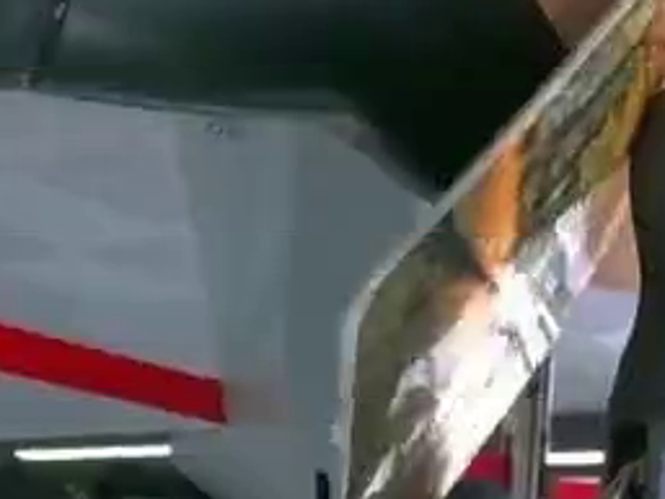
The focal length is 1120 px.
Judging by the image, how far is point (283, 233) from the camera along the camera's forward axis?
1.16 m

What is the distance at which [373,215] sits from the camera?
1225 millimetres

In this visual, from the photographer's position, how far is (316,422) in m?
1.12

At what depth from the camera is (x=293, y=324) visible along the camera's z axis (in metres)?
1.13

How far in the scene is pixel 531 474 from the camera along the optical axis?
1.41 meters
